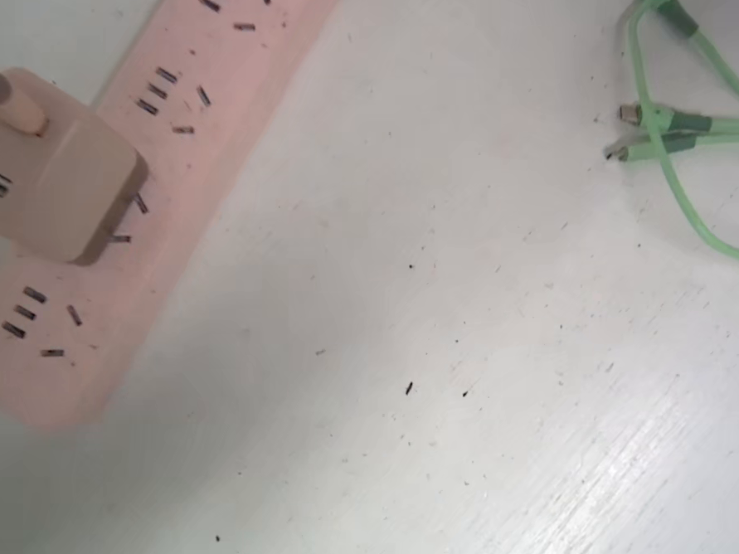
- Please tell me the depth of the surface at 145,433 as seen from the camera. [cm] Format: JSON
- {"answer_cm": 22.3}
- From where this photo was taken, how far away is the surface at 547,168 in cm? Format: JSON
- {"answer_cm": 23.6}
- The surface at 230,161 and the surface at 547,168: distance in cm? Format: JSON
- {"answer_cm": 12.8}
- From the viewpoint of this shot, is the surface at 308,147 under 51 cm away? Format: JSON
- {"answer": true}
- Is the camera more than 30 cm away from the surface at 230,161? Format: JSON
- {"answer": false}
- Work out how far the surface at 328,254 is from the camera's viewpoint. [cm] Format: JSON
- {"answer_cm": 23.3}
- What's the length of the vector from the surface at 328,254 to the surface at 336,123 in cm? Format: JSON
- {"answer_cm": 5.2}
